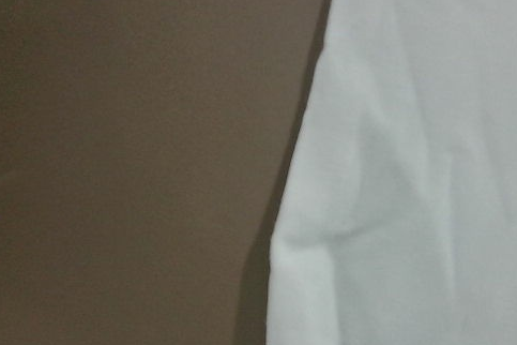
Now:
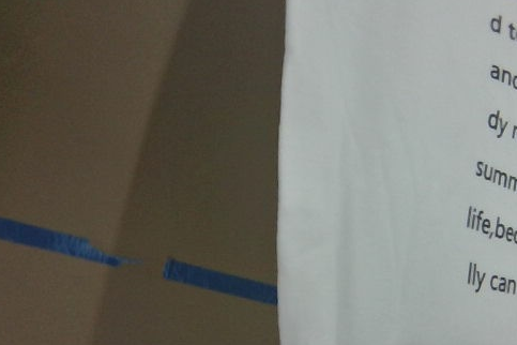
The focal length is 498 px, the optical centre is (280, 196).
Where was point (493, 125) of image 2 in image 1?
out of view
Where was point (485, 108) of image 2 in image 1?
out of view
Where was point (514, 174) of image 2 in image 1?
out of view
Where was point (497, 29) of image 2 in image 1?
out of view
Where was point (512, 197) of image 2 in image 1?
out of view
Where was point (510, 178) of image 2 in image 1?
out of view
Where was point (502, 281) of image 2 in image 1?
out of view
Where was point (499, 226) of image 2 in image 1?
out of view
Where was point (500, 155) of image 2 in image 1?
out of view
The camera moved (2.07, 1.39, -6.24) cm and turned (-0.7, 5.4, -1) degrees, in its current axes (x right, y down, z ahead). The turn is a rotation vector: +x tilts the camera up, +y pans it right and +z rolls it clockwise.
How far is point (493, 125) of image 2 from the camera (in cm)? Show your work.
Match in image 1: out of view, so can't triangulate
Depth ≈ 21.3 cm
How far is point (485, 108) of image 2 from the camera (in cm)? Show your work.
Match in image 1: out of view, so can't triangulate
Depth ≈ 21.1 cm
